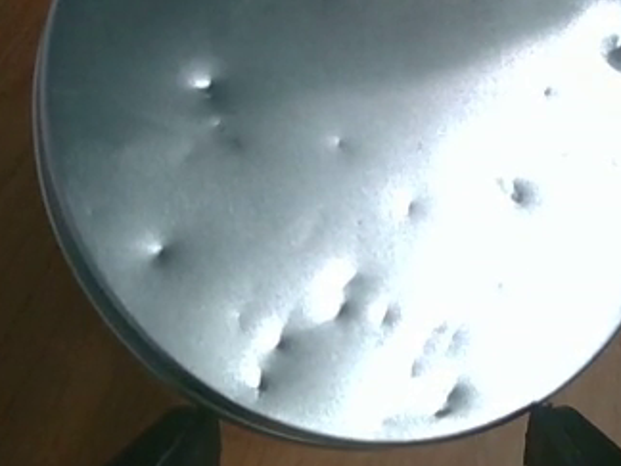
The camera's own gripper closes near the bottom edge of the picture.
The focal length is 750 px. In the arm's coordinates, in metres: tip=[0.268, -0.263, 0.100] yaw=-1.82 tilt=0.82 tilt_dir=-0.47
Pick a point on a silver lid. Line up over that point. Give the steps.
Silver lid: at (353, 131)
Where the gripper would land: (376, 454)
Gap right in the image: about -0.007 m
Gap up in the image: about 0.036 m
Image right, in the arm's axes = (cos(yaw), sin(yaw)) = (cos(-1.82), sin(-1.82)) = (-0.247, -0.969)
Image up, in the arm's axes = (-sin(yaw), cos(yaw)) = (0.969, -0.247)
Move = gap right * image right + gap up * image up = -0.007 * (-0.247, -0.969) + 0.036 * (0.969, -0.247) = (0.037, -0.002) m
New position = tip + move = (0.268, -0.263) + (0.037, -0.002) = (0.305, -0.265) m
Distance to move = sqrt(0.037^2 + (-0.002)^2) = 0.037 m
Lined up already (within 0.02 m)? 0.037 >= 0.02, so no
